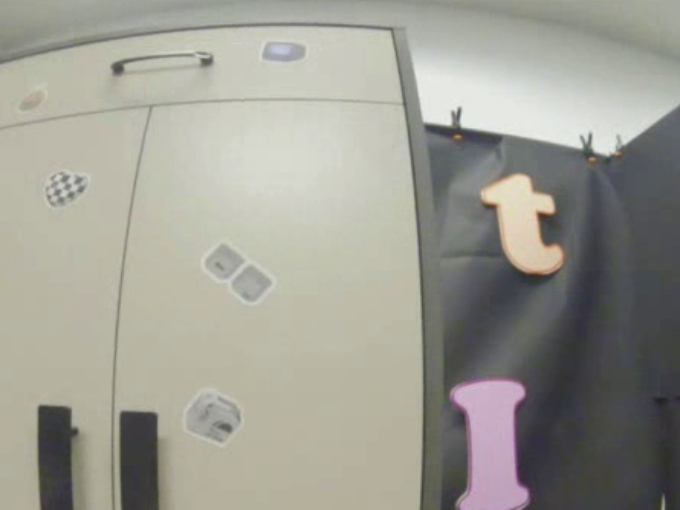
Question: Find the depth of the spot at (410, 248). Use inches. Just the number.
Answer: 16.5

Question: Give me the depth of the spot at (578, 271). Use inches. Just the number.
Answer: 41.9

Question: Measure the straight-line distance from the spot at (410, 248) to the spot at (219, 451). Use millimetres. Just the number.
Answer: 247

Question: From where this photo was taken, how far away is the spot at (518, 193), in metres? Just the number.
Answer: 1.138

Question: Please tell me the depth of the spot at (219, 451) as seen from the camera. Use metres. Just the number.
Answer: 0.340

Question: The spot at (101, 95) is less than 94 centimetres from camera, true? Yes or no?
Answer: yes

